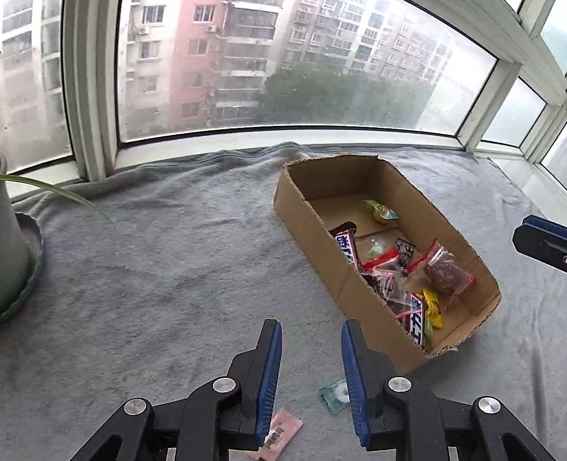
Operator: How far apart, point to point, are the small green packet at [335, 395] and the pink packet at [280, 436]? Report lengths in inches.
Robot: 2.4 inches
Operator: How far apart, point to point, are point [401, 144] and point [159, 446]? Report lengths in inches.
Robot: 26.0 inches
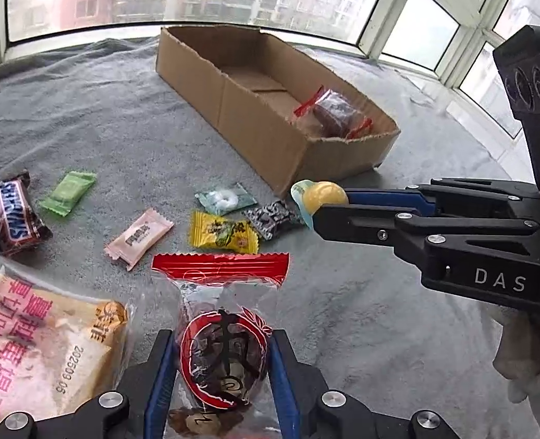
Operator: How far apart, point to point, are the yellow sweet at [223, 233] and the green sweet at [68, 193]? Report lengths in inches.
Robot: 4.6 inches
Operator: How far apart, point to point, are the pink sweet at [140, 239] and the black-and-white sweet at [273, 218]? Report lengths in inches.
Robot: 3.9 inches
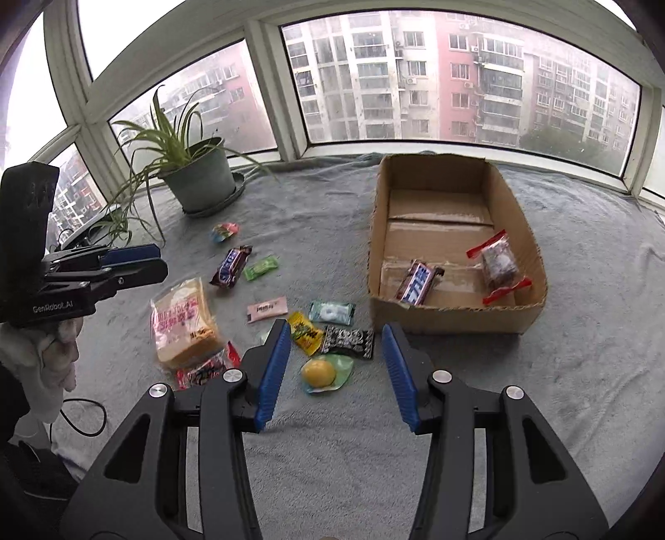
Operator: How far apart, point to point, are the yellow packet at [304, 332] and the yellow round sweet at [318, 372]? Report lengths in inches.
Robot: 1.9 inches
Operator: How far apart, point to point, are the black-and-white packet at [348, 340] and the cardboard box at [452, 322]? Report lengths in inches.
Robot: 3.9 inches
